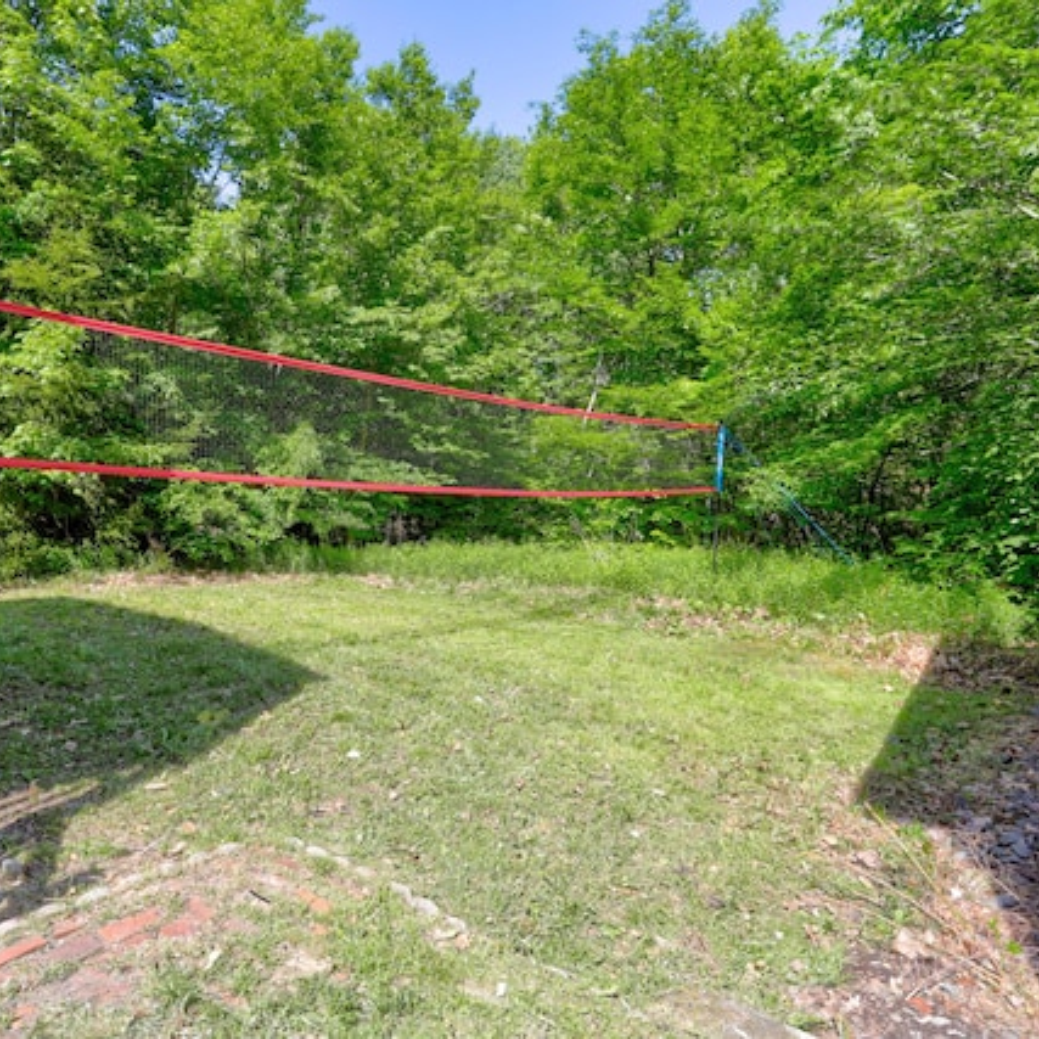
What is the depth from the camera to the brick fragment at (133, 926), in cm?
200.3
